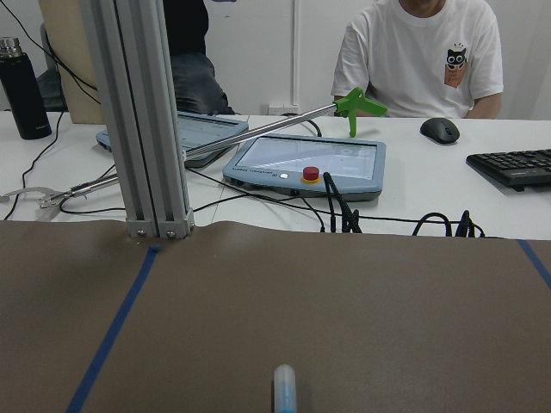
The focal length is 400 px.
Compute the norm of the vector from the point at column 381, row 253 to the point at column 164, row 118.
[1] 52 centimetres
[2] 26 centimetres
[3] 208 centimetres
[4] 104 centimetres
2
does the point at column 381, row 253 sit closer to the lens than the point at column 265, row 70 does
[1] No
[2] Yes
2
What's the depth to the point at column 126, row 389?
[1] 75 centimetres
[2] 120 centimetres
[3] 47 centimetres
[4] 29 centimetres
4
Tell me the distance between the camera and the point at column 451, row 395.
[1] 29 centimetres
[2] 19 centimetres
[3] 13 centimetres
1
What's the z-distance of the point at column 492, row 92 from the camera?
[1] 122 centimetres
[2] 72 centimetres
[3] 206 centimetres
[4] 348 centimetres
1
